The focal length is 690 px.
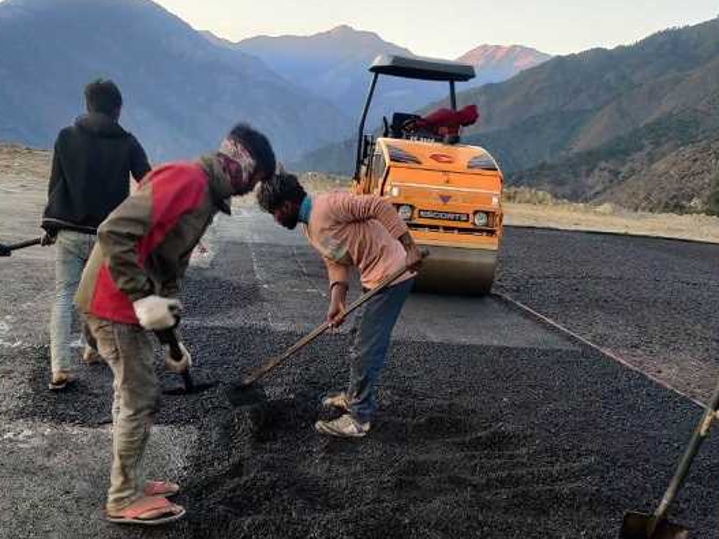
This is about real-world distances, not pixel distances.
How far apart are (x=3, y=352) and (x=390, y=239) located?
117 inches

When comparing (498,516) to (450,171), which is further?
(450,171)

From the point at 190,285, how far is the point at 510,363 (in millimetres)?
3776

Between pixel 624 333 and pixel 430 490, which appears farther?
pixel 624 333

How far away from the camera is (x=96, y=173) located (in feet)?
14.9

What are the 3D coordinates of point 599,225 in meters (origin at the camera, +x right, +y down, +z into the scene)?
(7.36, -1.34, 20.56)

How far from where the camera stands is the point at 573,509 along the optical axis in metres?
3.41

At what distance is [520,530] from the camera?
3.16 m

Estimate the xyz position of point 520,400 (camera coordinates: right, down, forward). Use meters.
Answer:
(1.20, 0.97, 5.02)

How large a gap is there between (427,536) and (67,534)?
60.9 inches

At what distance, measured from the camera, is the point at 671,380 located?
5.99m

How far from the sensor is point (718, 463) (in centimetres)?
419

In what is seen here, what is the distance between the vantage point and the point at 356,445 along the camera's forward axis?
13.2 ft

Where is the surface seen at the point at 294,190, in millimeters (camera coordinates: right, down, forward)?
(-346, -425, 3727)

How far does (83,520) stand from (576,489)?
241cm

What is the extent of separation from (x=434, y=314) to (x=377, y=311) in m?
3.41

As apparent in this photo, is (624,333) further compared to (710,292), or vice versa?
(710,292)

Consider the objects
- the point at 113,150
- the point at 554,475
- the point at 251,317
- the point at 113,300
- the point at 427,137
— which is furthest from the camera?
the point at 427,137

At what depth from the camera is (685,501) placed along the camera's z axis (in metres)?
3.61

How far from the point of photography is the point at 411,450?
13.0ft

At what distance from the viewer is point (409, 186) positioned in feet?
25.1

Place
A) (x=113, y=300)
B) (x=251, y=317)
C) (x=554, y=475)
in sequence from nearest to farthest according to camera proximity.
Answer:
(x=113, y=300) < (x=554, y=475) < (x=251, y=317)

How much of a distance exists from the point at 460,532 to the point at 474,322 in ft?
14.2
